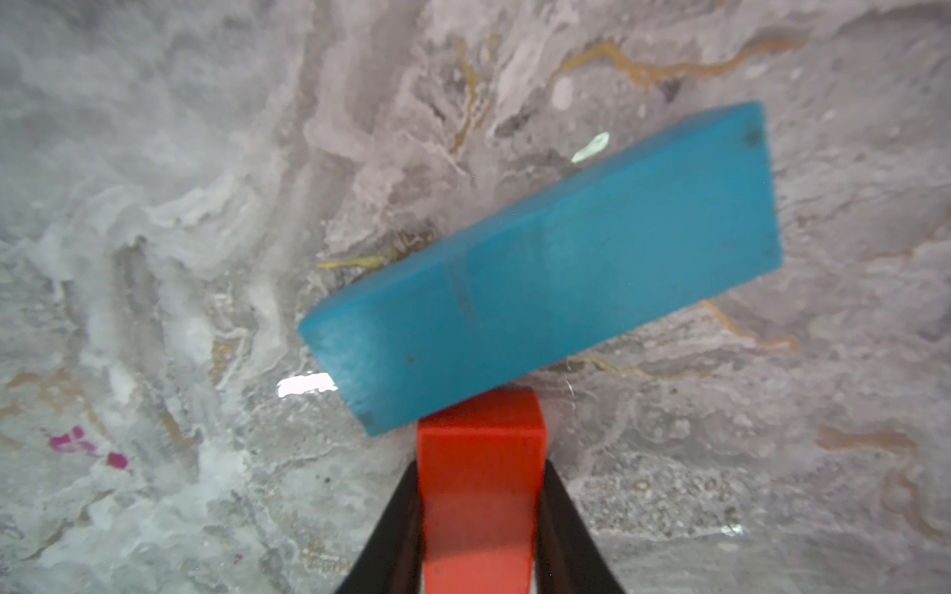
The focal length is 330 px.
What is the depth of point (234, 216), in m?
0.07
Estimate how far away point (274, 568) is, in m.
0.11
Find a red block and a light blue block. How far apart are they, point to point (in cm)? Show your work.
Red block: at (480, 442), depth ≈ 7.5 cm
Light blue block: at (655, 229), depth ≈ 5.9 cm
Gap across the image ≈ 5.2 cm
Depth gap = 7.5 - 5.9 = 1.6 cm
Total distance = √(gap across the image² + depth gap²) = √(5.2² + 1.6²) = 5.4 cm
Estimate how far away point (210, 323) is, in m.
0.08
